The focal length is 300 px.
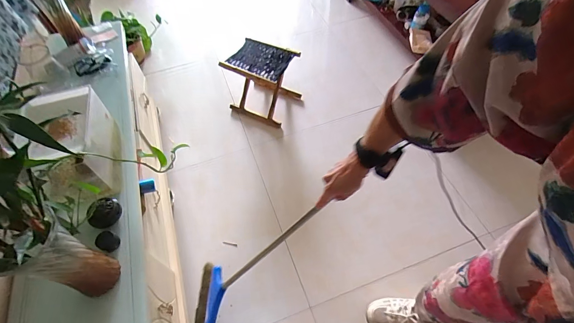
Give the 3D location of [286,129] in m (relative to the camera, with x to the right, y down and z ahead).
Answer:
(-0.005, -0.176, 1.639)

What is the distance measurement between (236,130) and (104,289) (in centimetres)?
100.6

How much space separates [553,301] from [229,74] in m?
1.907

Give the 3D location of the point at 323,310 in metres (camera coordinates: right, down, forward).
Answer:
(0.133, 0.550, 1.117)

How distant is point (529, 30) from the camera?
23.4 centimetres

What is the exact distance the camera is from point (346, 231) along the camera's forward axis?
129.2 cm

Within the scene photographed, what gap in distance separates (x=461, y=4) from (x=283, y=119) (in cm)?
103.9

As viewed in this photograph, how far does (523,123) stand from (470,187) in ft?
3.798

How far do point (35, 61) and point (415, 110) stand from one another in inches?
57.16

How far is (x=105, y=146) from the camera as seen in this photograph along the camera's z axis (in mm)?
1064

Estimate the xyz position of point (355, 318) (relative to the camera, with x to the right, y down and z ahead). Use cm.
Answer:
(24.7, 56.7, 109.3)

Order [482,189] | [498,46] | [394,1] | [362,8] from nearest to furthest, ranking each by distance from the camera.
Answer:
[498,46] < [482,189] < [394,1] < [362,8]

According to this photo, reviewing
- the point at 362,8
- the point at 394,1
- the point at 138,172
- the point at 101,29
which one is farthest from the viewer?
the point at 362,8

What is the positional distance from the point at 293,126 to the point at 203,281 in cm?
89.5

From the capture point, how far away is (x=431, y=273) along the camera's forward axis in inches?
45.89

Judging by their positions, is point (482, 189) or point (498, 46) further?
point (482, 189)

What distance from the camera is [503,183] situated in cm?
125.3

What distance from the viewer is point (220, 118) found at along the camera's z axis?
5.595 ft

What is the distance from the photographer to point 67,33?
1442 mm

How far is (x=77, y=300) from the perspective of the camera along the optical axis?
78.6cm

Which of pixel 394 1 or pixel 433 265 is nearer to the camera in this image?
pixel 433 265

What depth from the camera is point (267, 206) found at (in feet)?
4.658

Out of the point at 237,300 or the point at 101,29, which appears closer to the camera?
the point at 237,300
